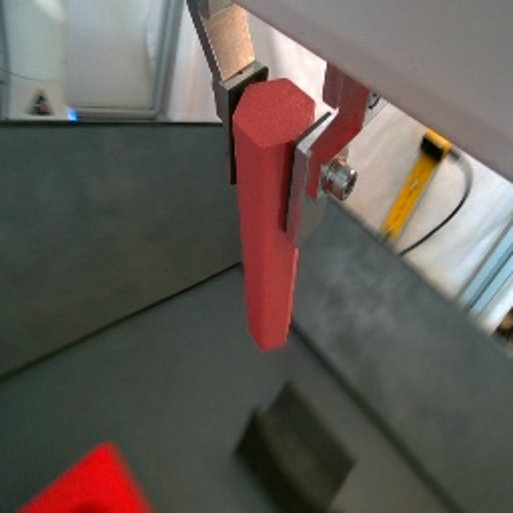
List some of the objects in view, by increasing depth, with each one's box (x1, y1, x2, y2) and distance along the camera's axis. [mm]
red block: [18, 443, 152, 513]; 280 mm
yellow tool: [381, 130, 453, 242]; 538 mm

